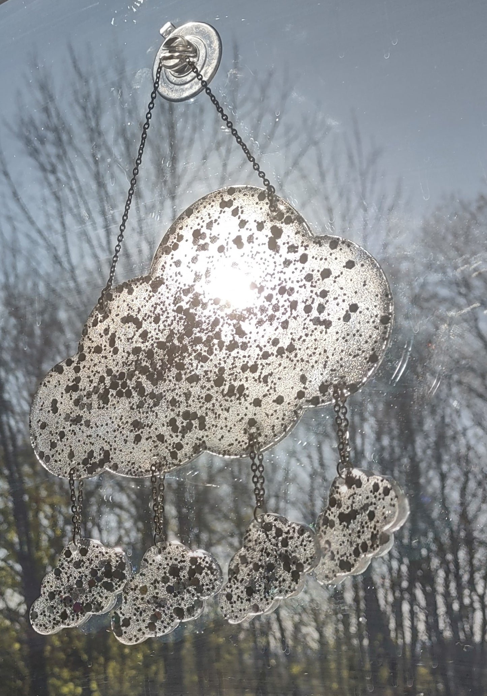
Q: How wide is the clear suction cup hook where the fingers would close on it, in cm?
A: 4.1 cm
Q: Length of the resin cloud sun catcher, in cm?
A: 27.1 cm
